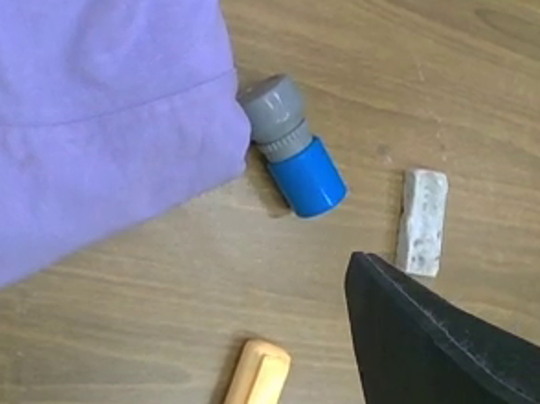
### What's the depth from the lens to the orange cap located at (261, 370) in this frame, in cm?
It's 32.6 centimeters away.

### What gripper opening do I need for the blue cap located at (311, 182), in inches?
Around 1.1 inches across.

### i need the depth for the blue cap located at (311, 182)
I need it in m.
I'd estimate 0.329 meters.

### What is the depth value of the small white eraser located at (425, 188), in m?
Looks like 0.371 meters.

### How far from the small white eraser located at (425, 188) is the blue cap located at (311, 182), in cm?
They're about 7.8 centimeters apart.

